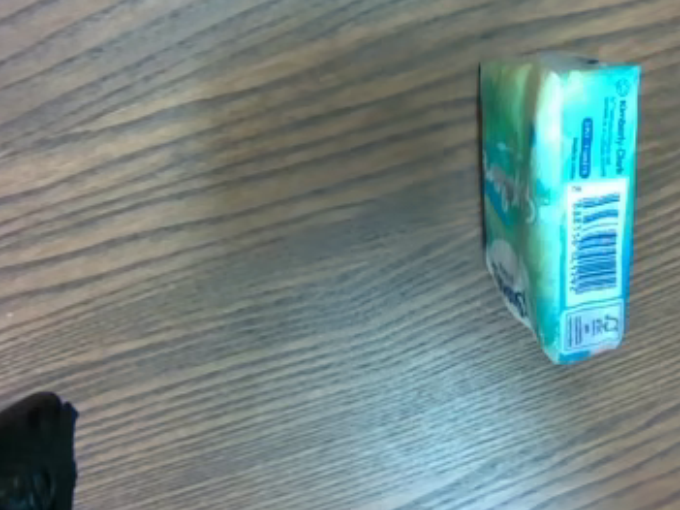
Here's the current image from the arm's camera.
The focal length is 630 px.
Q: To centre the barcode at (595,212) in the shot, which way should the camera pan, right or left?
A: right
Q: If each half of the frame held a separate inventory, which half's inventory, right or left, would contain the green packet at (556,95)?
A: right
